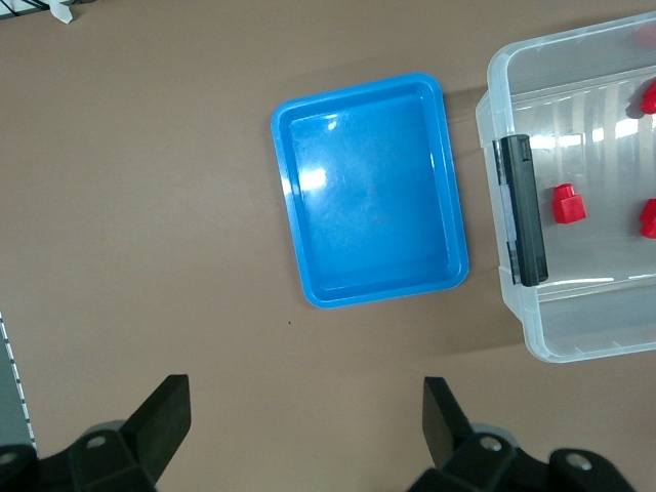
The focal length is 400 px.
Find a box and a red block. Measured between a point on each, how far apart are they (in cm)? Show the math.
Box: at (561, 120), depth: about 60.6 cm
Red block: at (568, 204), depth: about 58.3 cm
Offset in the image plane: about 13.2 cm
Depth offset = 60.6 - 58.3 = 2.3 cm
Straight-line distance = sqrt(offset in the image plane^2 + depth offset^2) = sqrt(13.2^2 + 2.3^2) = 13.4 cm
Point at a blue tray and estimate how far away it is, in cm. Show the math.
Location: (363, 151)
Edge pixels: (352, 87), (387, 297)
Apparent size = sqrt((387 - 352)^2 + (297 - 87)^2) = 213 px
Real size: about 33.0 cm
Depth = focal length * real size / apparent size = 400 * 33.0 / 213 = 62.0 cm
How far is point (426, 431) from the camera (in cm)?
14.2
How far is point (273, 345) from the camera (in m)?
0.688
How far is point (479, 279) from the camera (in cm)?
64.7
